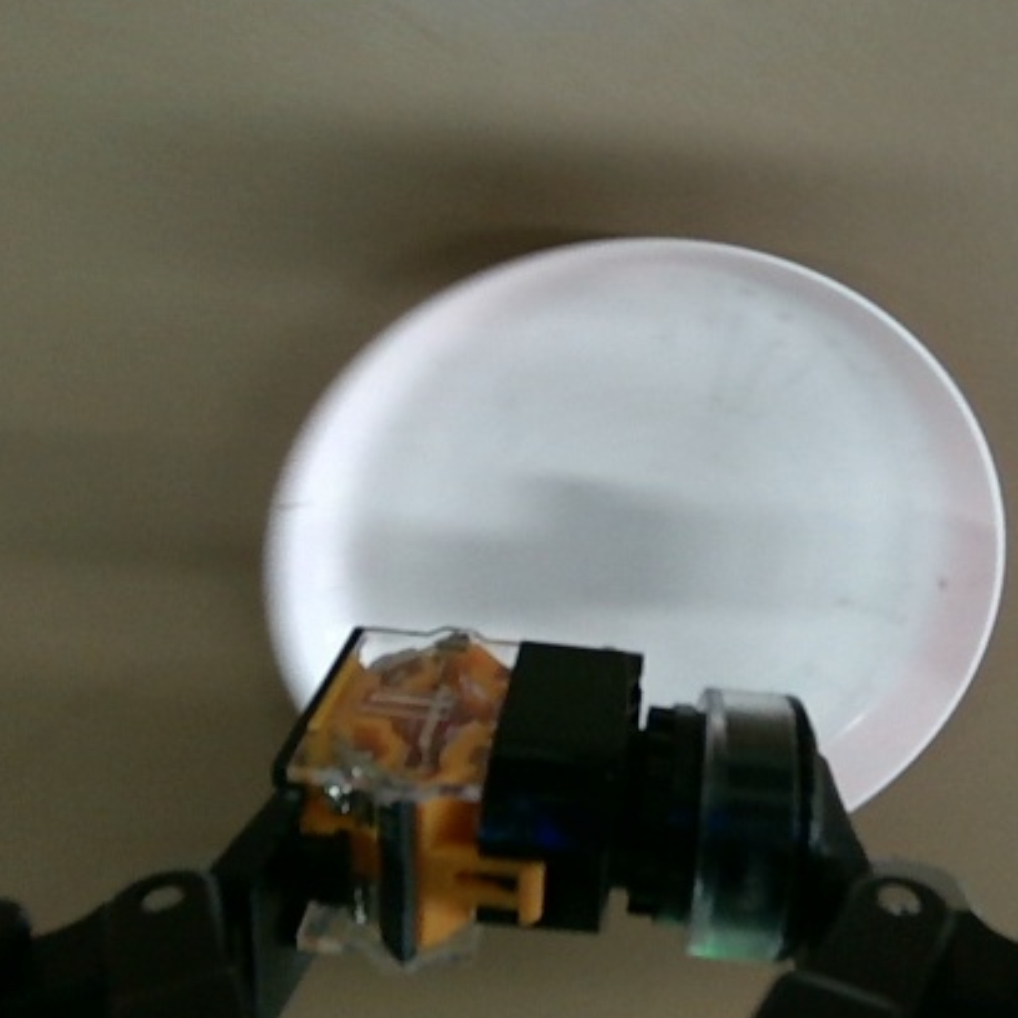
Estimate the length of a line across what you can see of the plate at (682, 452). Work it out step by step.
Actual size ≈ 17.8 cm
Edges: (301, 434), (1003, 564)
Size in the image = √((1003 − 301)² + (564 − 434)²) = 714 px
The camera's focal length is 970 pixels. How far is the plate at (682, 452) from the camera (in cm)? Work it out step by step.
Distance = focal length × actual size / size in the image = 970 × 17.8 / 714 = 24.2 cm
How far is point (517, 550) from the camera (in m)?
0.258
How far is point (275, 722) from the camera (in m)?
0.276
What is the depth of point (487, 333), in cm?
23.2
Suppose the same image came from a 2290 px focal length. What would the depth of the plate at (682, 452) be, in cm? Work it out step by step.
Distance = focal length × actual size / size in the image = 2290 × 17.8 / 714 = 57.1 cm
